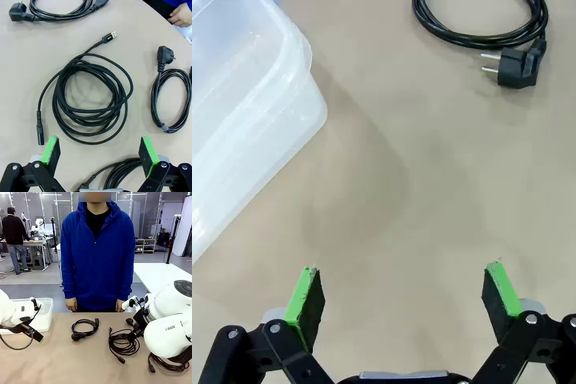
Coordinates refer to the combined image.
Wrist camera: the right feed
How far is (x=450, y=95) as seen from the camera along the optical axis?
0.813 feet

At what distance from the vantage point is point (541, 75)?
0.770ft

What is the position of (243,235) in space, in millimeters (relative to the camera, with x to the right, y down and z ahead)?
(-142, 43, 268)

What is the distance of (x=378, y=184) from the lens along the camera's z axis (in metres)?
0.25

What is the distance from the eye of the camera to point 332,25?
0.922 ft

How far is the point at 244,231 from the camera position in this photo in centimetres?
26.9

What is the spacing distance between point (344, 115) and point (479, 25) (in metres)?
0.17

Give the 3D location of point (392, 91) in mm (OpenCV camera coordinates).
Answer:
(7, -93, 258)

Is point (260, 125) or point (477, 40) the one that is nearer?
point (260, 125)

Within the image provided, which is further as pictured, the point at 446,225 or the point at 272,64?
the point at 272,64

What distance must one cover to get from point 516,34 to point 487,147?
0.12 meters

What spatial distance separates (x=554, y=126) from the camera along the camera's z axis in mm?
227

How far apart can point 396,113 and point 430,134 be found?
0.04 meters

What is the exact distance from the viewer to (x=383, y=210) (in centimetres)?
24.6

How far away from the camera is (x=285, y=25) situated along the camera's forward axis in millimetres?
150

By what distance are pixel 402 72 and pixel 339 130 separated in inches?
3.20

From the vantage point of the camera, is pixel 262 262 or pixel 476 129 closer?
pixel 476 129

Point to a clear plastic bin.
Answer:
[220, 120]
